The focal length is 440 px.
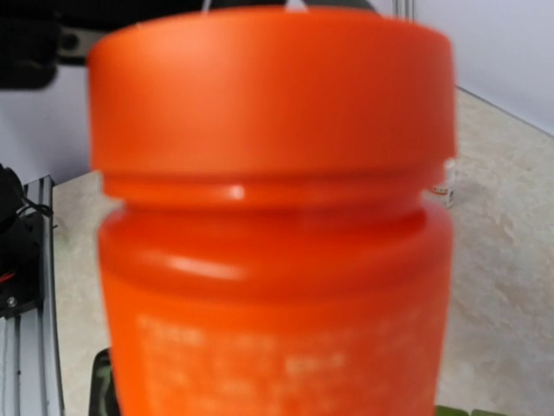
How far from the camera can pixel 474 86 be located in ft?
2.466

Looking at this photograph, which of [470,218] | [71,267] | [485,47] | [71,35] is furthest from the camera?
[485,47]

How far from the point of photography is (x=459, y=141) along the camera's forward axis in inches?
24.02

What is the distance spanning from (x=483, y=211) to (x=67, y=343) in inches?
19.25

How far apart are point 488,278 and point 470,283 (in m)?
0.021

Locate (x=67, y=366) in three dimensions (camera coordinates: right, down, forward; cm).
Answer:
(-20.6, 15.8, 40.6)

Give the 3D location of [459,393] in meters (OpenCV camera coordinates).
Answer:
(0.152, 0.151, 0.329)

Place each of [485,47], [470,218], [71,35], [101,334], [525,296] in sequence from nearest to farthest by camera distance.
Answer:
[71,35]
[525,296]
[101,334]
[470,218]
[485,47]

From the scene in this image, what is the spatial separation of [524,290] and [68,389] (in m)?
0.451

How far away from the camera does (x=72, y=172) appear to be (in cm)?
74.3

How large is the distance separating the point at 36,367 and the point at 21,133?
16.75 inches

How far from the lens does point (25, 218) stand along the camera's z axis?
61.9 centimetres

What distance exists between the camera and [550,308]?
14.66 inches

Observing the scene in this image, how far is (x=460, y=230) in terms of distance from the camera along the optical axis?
0.472 metres

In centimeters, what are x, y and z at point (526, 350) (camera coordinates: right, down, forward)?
(22.2, 12.4, 34.5)

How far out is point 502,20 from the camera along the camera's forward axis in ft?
2.072

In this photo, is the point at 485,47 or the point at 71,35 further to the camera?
the point at 485,47

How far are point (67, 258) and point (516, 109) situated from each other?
0.727 meters

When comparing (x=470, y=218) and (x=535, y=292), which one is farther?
(x=470, y=218)

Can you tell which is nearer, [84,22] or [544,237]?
[84,22]

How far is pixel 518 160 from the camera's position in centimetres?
55.5

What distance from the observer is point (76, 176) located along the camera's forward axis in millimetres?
749

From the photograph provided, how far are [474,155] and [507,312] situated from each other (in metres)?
0.268
